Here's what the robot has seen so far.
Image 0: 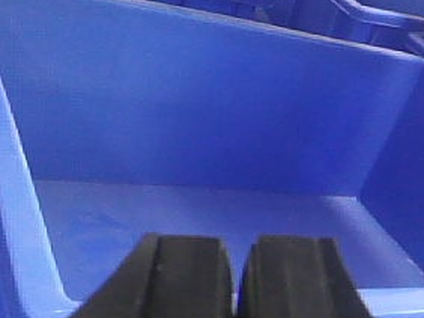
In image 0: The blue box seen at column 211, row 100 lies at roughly 656 millimetres from the camera.
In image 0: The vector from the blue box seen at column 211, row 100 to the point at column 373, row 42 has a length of 338 millimetres.
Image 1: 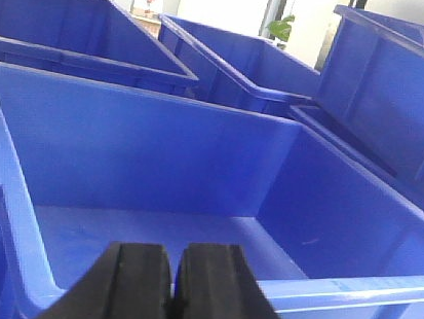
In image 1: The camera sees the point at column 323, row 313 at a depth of 424 millimetres.
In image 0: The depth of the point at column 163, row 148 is 659 millimetres.
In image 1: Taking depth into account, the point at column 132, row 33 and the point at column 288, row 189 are 470 millimetres apart.
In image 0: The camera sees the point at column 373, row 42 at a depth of 912 millimetres.
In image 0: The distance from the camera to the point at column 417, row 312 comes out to 362 millimetres.
